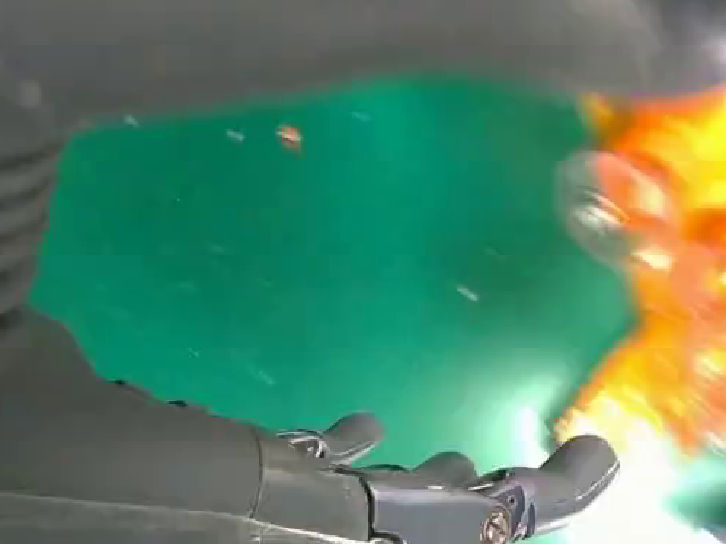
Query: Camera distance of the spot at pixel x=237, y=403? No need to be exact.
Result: The camera is 0.30 metres from the spot at pixel x=237, y=403.
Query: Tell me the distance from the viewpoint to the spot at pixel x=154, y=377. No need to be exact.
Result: 0.27 metres.
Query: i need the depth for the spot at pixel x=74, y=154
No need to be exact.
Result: It's about 0.23 metres away.
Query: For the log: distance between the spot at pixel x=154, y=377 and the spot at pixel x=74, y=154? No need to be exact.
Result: Around 0.09 metres.
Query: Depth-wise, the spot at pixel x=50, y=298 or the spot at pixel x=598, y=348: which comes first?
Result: The spot at pixel x=50, y=298 is nearer the lens.
